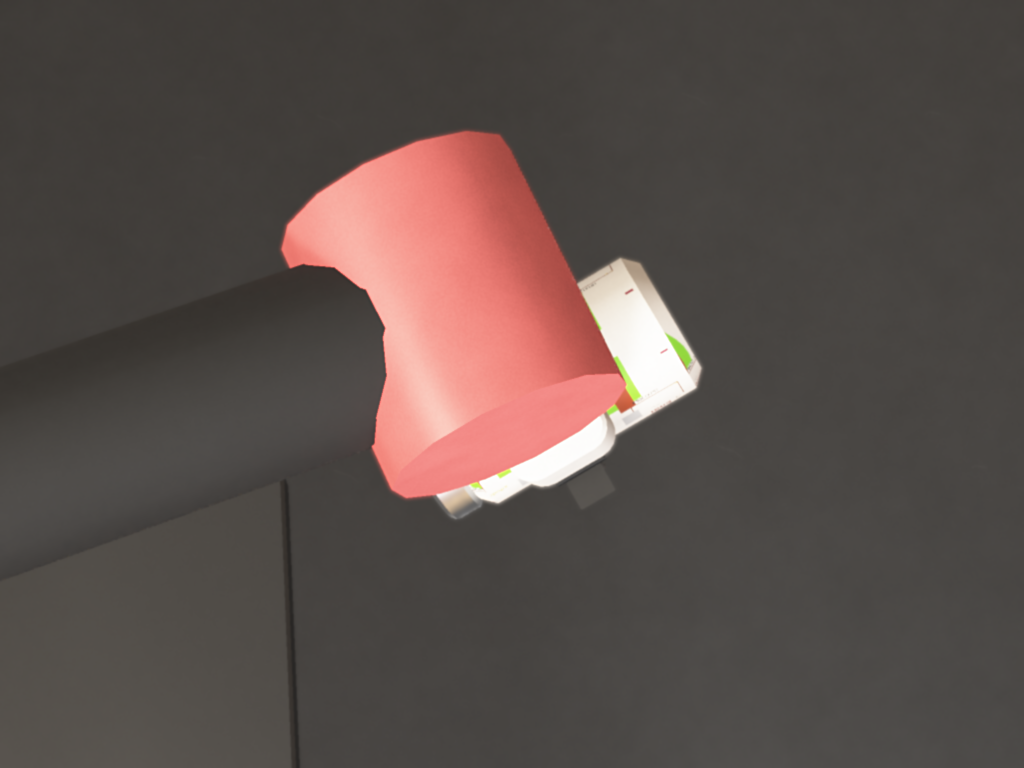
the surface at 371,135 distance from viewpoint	2031 millimeters.
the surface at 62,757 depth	1099 millimeters.
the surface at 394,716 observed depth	1882 millimeters.
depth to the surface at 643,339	935 millimeters.
